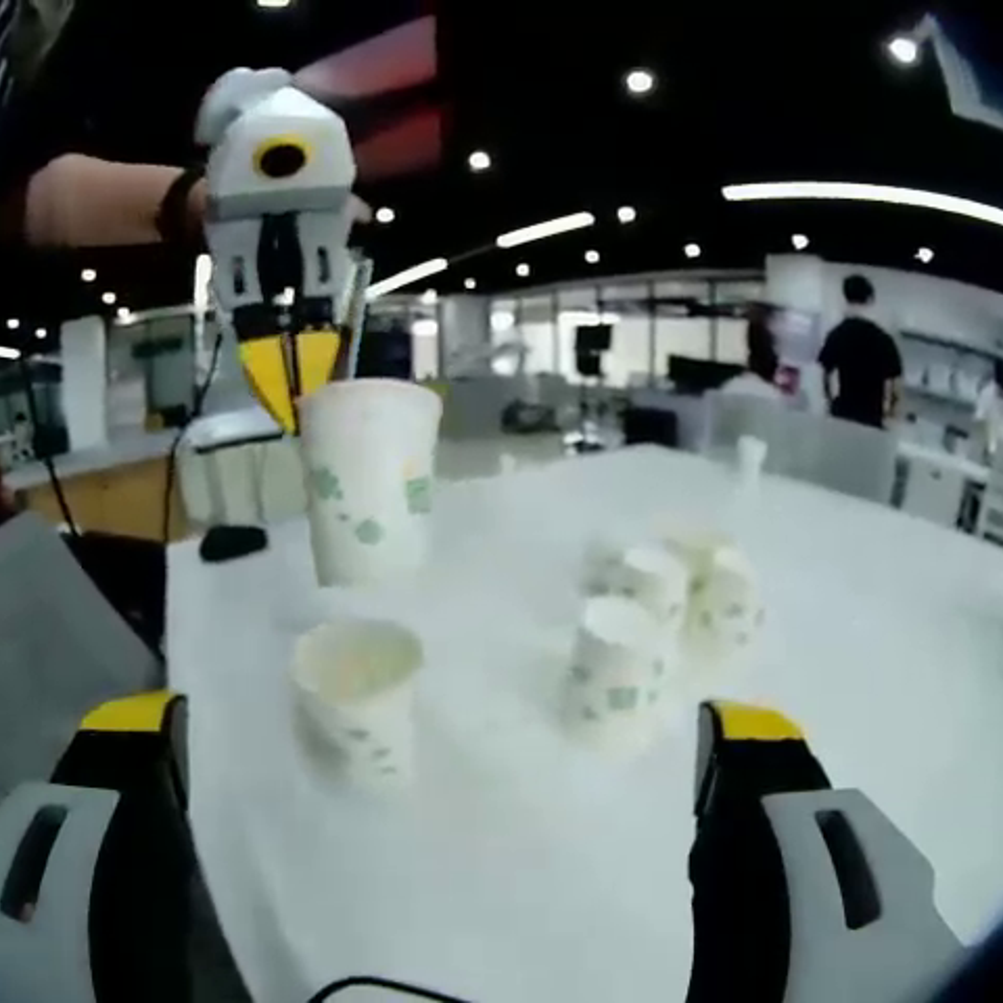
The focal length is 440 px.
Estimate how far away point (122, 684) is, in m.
0.26
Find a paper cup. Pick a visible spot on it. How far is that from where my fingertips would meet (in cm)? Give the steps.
Where the fingertips would meet: at (476, 689), depth ≈ 12.8 cm
Paper cup: at (366, 429), depth ≈ 17.7 cm
Forward = object depth - fingertip depth = 17.7 - 12.8 = 4.9 cm
Right of the fingertips ≈ -4.1 cm
Down from the fingertips ≈ -8.7 cm
Straight-line distance = √(forward² + right² + down²) = √(4.9² + (-4.1)² + (-8.7)²) = 10.8 cm
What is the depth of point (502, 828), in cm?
18.7
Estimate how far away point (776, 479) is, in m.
0.83
